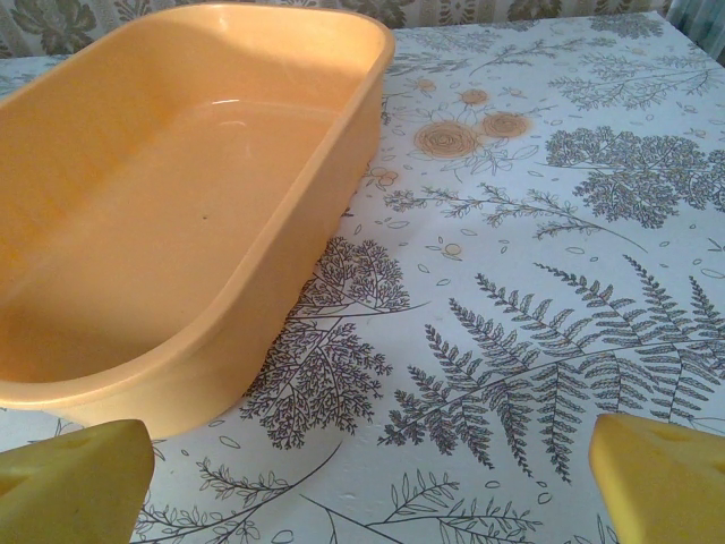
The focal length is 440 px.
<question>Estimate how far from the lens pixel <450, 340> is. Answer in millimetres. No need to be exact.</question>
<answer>186 mm</answer>
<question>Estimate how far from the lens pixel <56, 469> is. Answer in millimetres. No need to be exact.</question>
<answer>69 mm</answer>
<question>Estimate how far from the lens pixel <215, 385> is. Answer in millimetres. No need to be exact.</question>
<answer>143 mm</answer>
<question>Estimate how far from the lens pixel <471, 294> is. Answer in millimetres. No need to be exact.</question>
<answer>201 mm</answer>
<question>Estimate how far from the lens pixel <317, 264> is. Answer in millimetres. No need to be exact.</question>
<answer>216 mm</answer>
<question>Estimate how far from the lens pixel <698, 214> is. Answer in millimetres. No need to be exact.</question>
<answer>226 mm</answer>
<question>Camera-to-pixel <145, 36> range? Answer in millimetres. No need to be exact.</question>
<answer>254 mm</answer>
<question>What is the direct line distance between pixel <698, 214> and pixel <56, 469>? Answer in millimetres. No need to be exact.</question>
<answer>277 mm</answer>
